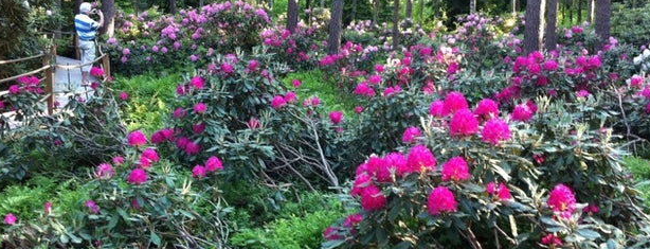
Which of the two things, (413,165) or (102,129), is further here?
(102,129)

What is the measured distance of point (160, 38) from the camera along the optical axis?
1472 cm

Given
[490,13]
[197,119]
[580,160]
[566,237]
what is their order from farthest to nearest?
[490,13]
[197,119]
[580,160]
[566,237]

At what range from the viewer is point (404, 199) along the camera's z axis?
9.21 feet

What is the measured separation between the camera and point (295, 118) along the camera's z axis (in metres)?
6.20

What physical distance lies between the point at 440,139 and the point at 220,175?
2.57 m

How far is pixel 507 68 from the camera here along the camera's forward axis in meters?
10.1

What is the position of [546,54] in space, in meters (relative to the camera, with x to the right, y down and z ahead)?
(3.48, -1.10, 9.04)

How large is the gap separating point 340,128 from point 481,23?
25.3ft

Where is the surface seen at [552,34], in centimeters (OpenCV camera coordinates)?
(481, -191, 1220)

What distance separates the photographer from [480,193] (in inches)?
115

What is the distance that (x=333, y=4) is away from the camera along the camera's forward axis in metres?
13.5

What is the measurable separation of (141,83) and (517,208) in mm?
10043

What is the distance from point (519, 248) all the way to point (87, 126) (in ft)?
17.5

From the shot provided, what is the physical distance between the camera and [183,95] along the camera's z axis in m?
6.15

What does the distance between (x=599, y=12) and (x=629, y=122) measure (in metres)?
6.70

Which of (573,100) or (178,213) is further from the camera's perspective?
(573,100)

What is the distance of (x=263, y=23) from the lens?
14857 mm

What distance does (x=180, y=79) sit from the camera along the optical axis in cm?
1171

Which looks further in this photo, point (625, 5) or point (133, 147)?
point (625, 5)

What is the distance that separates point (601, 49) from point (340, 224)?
1073cm

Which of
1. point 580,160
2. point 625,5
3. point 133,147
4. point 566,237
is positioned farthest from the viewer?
point 625,5

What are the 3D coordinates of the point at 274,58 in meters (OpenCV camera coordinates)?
(-1.13, -1.47, 12.92)
